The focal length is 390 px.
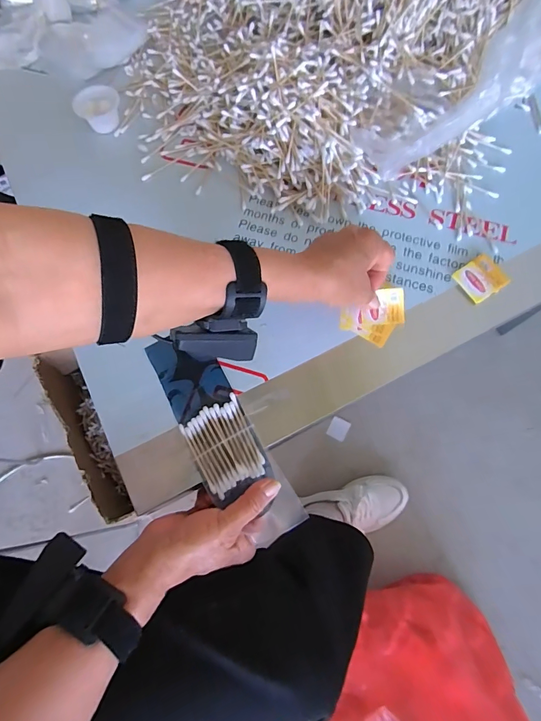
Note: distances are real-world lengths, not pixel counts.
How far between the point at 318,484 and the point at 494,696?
0.389m

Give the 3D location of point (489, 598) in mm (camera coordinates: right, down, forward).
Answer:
(415, 451, 733)

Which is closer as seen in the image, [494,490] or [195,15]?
[195,15]

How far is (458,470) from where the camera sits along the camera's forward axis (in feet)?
2.706

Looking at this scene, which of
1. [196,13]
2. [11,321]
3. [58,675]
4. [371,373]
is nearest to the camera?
[11,321]

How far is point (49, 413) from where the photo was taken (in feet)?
2.756

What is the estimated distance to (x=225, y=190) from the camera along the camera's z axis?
0.445m

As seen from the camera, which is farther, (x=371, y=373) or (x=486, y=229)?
(x=486, y=229)

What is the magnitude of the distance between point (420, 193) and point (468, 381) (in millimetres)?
545

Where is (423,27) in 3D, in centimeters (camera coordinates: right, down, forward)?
(16.9, -36.8, 42.7)

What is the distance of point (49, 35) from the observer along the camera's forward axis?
0.508 meters

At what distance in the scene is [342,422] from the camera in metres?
0.821

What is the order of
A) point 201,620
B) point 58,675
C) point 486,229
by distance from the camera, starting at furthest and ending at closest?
point 486,229, point 201,620, point 58,675

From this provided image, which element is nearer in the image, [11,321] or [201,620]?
[11,321]

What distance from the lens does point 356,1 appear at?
43.4 centimetres

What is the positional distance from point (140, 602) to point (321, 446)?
0.553m

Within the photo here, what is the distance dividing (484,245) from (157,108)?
42.7 cm

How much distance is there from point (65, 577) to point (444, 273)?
1.460ft

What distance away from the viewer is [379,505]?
721 millimetres

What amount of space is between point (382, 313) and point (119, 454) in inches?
11.55

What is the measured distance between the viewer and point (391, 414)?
2.755 feet

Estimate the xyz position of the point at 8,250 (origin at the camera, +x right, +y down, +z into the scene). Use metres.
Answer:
(-0.134, -0.056, 0.197)

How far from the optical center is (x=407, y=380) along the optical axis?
2.786 ft
